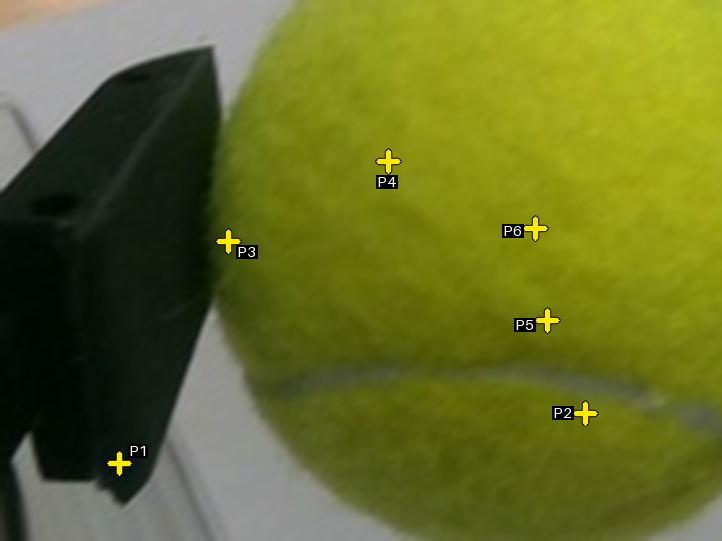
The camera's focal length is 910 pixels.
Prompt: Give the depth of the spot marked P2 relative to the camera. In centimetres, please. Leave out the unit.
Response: 7.4

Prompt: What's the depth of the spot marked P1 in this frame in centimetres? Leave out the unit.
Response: 8.7

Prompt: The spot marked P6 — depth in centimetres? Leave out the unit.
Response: 6.9

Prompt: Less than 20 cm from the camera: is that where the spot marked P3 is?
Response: Yes

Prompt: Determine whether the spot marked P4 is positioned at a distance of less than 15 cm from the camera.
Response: Yes

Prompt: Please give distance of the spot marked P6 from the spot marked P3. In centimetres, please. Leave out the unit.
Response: 3.4

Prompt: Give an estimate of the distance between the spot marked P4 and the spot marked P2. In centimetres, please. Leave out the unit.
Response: 2.6

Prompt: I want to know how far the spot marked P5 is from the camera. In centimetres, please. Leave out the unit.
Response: 7.0

